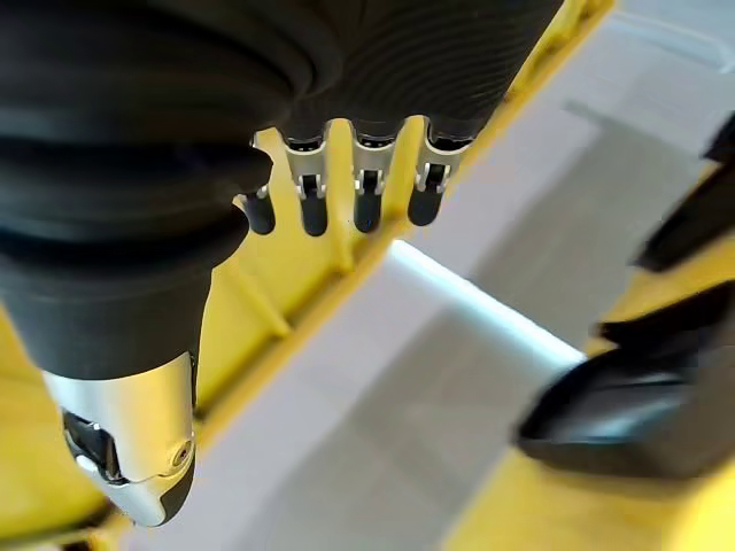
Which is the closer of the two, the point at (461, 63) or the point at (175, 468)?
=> the point at (461, 63)
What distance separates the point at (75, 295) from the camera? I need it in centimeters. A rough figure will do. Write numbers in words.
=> six centimetres
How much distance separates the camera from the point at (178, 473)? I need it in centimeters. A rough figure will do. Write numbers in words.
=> twelve centimetres
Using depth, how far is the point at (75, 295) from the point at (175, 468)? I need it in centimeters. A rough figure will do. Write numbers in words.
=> seven centimetres
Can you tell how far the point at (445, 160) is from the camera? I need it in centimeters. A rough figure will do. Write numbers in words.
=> thirteen centimetres
